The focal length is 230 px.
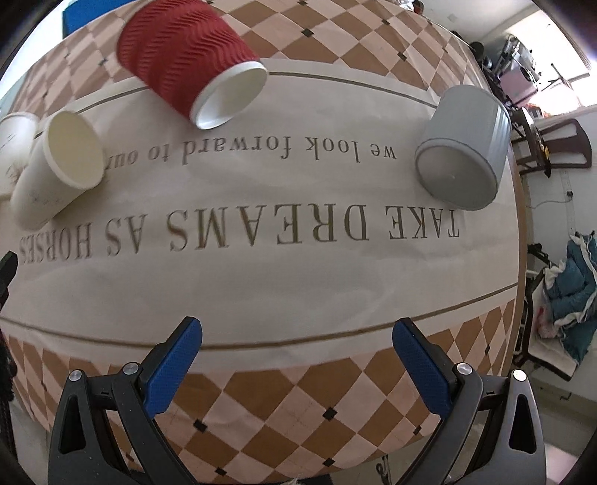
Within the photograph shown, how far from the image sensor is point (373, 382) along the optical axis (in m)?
0.183

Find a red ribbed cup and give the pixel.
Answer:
(190, 60)

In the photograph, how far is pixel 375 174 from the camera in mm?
178

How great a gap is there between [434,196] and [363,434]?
260mm

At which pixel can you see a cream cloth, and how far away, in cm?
(299, 284), 16.8 cm

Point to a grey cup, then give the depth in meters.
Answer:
(461, 149), 0.119 meters

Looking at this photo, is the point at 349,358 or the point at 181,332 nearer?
the point at 181,332

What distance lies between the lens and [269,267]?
164 mm

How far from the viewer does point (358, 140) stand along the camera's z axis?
17.4 cm

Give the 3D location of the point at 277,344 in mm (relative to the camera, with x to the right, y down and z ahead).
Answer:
(-15, 70, 166)

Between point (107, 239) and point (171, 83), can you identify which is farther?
point (107, 239)

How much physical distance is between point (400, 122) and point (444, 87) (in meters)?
0.134

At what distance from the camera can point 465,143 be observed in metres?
0.116

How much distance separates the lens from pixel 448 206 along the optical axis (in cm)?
19.5

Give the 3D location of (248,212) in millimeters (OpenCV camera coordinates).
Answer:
(-34, -29, 160)

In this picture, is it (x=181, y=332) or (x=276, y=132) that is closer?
(x=181, y=332)

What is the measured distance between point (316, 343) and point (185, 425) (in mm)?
151

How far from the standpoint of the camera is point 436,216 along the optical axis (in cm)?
19.2

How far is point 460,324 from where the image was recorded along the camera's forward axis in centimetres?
20.4

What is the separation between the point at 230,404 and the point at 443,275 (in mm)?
232
